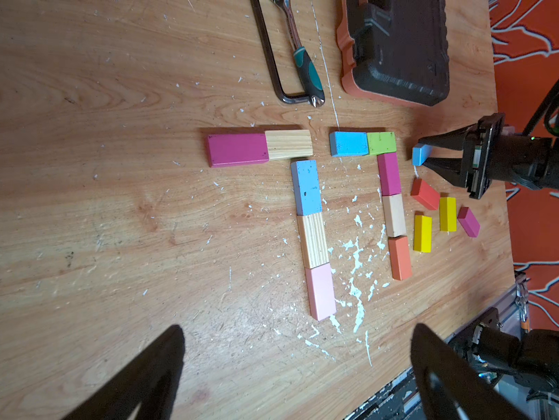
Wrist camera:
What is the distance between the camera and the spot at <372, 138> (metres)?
0.329 m
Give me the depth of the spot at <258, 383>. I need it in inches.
10.3 in
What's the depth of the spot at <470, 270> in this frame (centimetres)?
46.6 cm
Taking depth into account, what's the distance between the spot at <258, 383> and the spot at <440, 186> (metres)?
0.425 m
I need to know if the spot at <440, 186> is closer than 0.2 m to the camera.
no
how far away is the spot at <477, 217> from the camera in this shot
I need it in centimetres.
48.4 cm
